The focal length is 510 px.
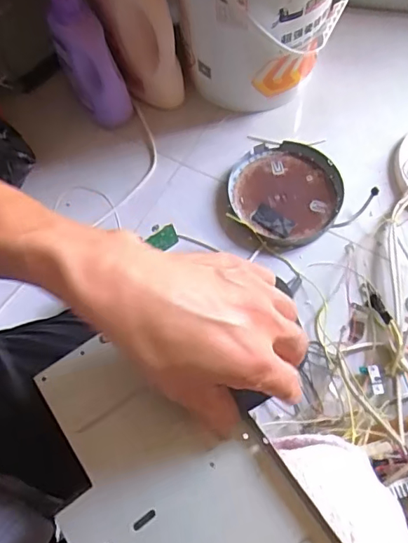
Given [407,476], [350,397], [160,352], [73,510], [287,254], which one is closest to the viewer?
[160,352]

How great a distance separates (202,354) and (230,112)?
0.778 metres

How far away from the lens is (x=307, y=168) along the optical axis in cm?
91.6

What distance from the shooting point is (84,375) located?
373 millimetres

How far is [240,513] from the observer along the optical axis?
13.37 inches

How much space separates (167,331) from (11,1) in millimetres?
821

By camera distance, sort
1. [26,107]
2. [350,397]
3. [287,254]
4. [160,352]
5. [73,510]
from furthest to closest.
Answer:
1. [26,107]
2. [287,254]
3. [350,397]
4. [73,510]
5. [160,352]

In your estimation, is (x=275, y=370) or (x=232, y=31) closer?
(x=275, y=370)

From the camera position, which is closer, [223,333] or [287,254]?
[223,333]

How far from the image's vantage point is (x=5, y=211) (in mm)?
297

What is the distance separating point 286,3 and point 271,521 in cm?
66.4

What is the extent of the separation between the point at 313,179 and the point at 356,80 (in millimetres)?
254

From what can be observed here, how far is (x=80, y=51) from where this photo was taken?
80.0cm

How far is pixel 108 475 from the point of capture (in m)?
0.347

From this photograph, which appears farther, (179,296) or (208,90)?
(208,90)

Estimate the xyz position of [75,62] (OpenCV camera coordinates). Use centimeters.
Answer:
(-21.7, -35.3, 82.7)

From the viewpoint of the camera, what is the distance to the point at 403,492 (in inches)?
26.98

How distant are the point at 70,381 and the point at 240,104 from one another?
2.351 ft

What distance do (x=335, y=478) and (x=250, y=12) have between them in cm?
62.6

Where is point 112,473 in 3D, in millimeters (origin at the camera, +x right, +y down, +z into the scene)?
(-59, 128, 348)

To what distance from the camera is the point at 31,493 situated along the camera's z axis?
400 mm

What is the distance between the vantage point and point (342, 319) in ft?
2.668

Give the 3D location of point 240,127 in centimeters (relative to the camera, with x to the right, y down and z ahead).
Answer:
(7.0, -27.5, 94.1)
